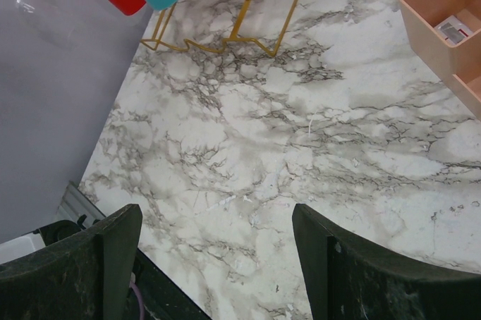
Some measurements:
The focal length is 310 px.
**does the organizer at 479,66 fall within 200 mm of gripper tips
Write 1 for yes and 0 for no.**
0

